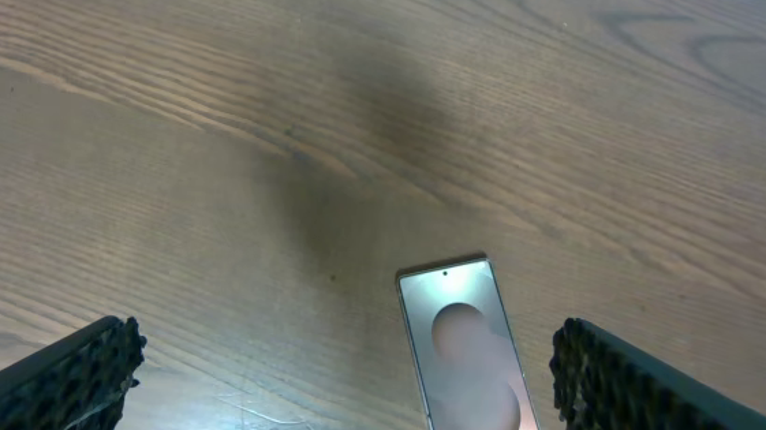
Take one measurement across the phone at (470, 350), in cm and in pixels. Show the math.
True size ≈ 8.0 cm
Opposite edges: (415, 363), (512, 341)
Size in the image = √((512 - 415)² + (363 - 341)²) = 99 px
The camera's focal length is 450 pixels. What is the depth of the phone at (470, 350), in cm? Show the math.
Distance from the camera = focal length × true size / size in the image = 450 × 8.0 / 99 = 36.4 cm
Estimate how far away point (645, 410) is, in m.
0.071
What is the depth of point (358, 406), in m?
0.322
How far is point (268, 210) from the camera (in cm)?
36.2
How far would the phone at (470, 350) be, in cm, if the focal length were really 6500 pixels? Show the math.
Distance from the camera = focal length × true size / size in the image = 6500 × 8.0 / 99 = 525.3 cm
